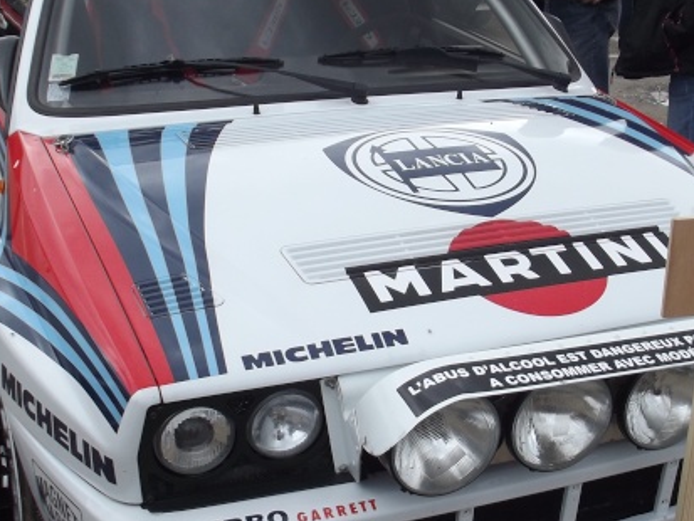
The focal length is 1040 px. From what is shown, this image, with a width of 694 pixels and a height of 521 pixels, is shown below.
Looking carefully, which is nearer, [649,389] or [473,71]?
[649,389]

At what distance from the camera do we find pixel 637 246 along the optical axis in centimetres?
230

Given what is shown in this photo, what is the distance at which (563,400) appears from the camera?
6.48 ft

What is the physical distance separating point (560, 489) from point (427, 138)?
3.31 ft

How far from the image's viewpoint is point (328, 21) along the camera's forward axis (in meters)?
3.10

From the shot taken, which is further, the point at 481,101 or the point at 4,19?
the point at 4,19

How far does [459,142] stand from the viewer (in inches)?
105

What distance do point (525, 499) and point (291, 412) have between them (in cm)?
52

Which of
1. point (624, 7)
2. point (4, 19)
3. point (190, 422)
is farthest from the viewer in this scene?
point (624, 7)

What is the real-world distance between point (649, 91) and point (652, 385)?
6491mm

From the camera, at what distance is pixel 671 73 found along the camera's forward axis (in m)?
4.17

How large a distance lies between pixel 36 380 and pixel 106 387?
0.22 meters

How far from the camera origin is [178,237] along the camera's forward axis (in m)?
2.23

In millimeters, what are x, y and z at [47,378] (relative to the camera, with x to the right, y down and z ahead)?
(-573, 229, 2049)

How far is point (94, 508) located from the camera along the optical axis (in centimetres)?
194

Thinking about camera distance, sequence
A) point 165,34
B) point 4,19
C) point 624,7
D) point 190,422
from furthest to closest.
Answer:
point 624,7, point 4,19, point 165,34, point 190,422

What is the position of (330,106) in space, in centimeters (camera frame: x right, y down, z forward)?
(-4, -42, 286)

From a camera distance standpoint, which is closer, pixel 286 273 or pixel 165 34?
pixel 286 273

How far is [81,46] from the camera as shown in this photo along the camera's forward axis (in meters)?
2.88

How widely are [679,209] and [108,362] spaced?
1385 millimetres

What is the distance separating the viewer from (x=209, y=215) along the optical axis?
2.30 meters

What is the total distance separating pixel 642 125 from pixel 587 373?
53.8 inches

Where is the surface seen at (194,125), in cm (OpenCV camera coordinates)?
(-39, -35, 271)
